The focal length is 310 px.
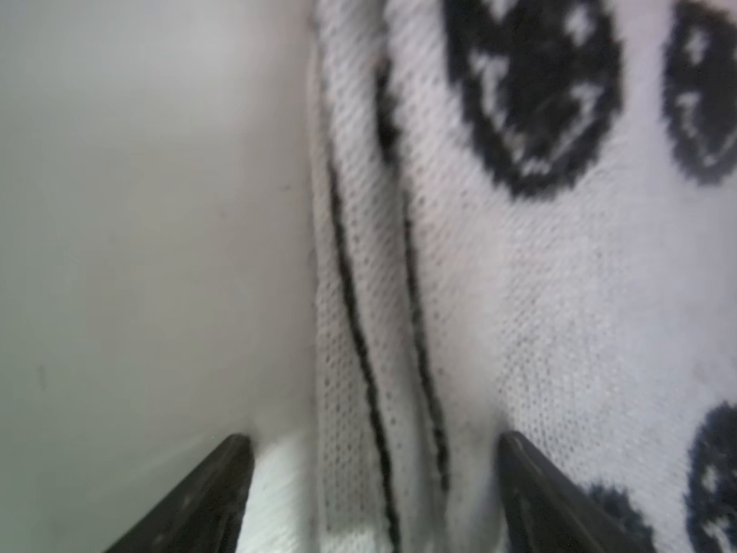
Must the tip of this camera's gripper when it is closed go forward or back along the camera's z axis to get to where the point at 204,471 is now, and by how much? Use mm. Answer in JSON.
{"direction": "back", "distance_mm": 19}

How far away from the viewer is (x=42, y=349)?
0.081 metres

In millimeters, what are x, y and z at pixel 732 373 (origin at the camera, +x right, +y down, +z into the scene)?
(140, 35, 114)

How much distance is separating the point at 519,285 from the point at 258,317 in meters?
0.080

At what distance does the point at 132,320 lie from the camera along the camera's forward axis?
3.45 inches

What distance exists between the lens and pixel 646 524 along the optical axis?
10.8cm

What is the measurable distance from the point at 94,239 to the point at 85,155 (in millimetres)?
21

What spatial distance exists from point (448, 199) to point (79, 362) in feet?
0.341

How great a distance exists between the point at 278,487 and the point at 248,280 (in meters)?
0.063

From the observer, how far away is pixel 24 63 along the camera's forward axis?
0.079 meters

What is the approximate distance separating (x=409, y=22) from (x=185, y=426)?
114 millimetres

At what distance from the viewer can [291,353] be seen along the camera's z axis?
0.101 meters

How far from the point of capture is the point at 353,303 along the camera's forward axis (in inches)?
3.38

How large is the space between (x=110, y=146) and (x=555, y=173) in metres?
0.123

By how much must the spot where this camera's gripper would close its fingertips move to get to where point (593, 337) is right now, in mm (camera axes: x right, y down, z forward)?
(70, -31, 2)

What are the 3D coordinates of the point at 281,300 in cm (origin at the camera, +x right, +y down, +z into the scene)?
(-2.8, 0.7, 10.0)

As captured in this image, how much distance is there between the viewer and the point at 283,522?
102 mm

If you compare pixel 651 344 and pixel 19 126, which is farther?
pixel 651 344

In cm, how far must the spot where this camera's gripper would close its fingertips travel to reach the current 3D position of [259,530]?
4.6

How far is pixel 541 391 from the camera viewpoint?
0.095 meters

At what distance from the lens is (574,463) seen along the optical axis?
10.0cm

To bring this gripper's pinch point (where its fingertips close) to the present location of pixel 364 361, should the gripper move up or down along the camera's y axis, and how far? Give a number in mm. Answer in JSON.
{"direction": "up", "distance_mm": 27}

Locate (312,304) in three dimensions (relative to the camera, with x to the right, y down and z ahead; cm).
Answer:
(-1.8, 0.8, 10.2)
